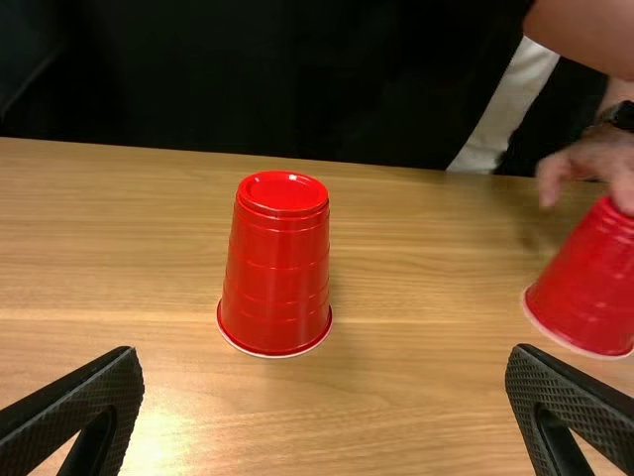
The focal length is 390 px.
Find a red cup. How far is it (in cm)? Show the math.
Pixel: (273, 307)
Endpoints: (274, 172), (274, 357)
Apparent size = 357 - 172 = 185 px
True size ~ 13.4 cm
Depth = focal length * true size / apparent size = 390 * 13.4 / 185 = 28.2 cm
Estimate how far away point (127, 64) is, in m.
0.583
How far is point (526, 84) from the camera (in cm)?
59.1
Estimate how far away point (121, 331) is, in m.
0.285
